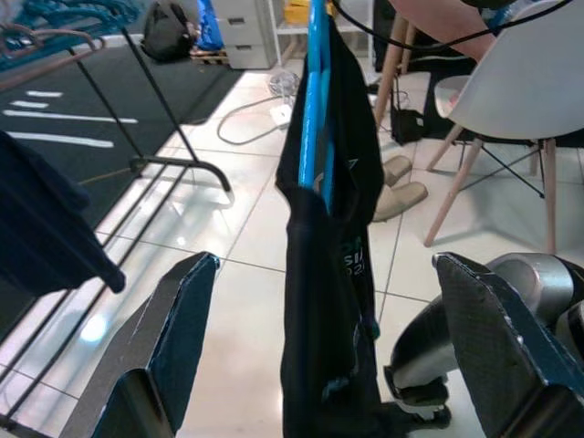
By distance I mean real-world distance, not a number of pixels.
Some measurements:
Could you work out the distance between the point at [130, 380] and the point at [442, 262]? Tell me briefly.
=> ~8.4 cm
Which one is farther, camera-wise: the point at [54, 416] or the point at [130, 380]? Tell me briefly.
=> Farther: the point at [54, 416]
Verify: the point at [442, 262] has smaller depth from the camera than the point at [404, 156].
=> Yep.
How far is the point at [34, 200] from me, looking through this camera? Tell me briefly.
=> Around 82.0 cm.
Looking at this photo, what's the depth of the point at [484, 130]? Tell me briefly.
=> Estimated at 88.1 cm.
So how far away from us is the point at [405, 207] in this picture? Answer in a sentence.
=> I'd estimate 130.6 cm.
Please give distance of the point at [484, 130] from the point at [54, 416]. Tell me briefly.
=> Estimated: 133.8 cm.
